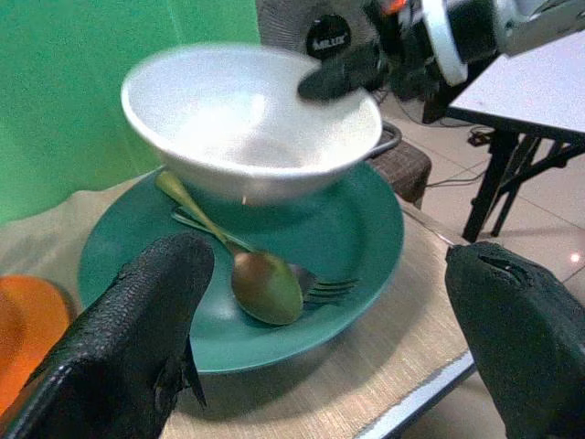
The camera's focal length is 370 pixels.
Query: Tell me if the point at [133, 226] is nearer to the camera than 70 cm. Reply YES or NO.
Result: YES
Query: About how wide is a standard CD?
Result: About 12 centimetres
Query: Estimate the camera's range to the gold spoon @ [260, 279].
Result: Looks like 24.2 cm.
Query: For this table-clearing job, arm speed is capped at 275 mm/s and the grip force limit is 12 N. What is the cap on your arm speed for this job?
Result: The arm speed is capped at 275 mm/s.
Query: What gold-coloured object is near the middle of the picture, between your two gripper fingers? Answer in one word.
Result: Spoon
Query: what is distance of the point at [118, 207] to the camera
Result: Its depth is about 29.8 cm.
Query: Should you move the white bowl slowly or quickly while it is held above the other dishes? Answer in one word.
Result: Slowly
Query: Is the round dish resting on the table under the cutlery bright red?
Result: No, it's green.
